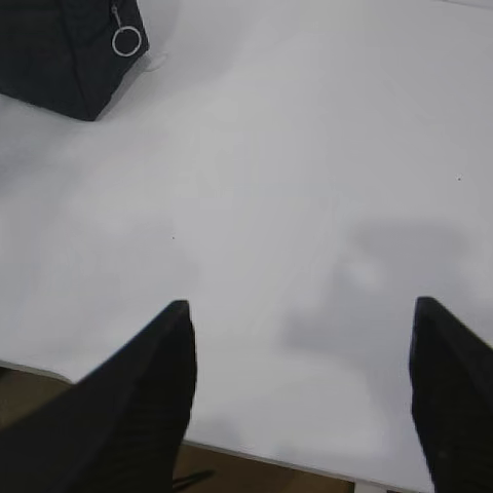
### Move the end effector until it points at the bag at (59, 55) — how far in each direction, sideways and vertical? Round it.
20 centimeters left / 3 centimeters up

### How far must the jaws travel forward to reach the level of the bag at (59, 55)? Round it.
About 37 centimeters

